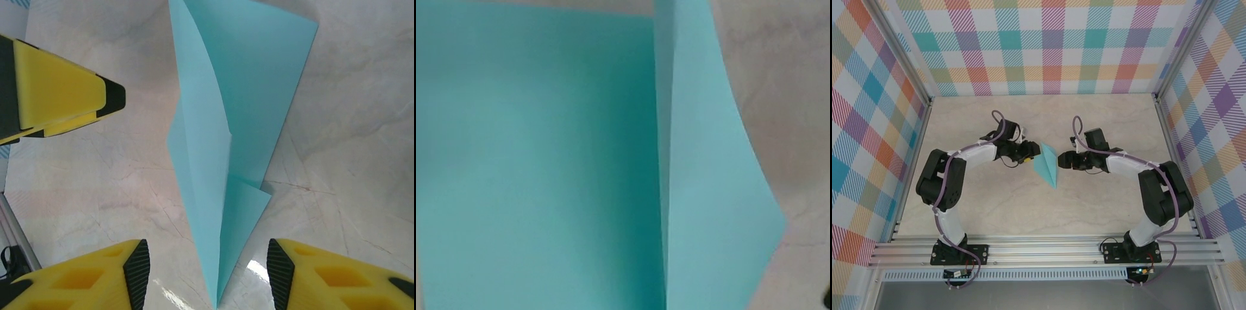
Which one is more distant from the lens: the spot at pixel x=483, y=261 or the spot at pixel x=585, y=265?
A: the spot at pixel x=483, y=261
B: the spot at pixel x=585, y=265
B
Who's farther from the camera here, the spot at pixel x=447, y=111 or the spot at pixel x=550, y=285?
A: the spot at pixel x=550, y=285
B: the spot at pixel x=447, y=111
A
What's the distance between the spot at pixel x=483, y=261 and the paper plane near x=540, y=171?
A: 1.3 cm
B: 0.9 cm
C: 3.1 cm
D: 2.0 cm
C
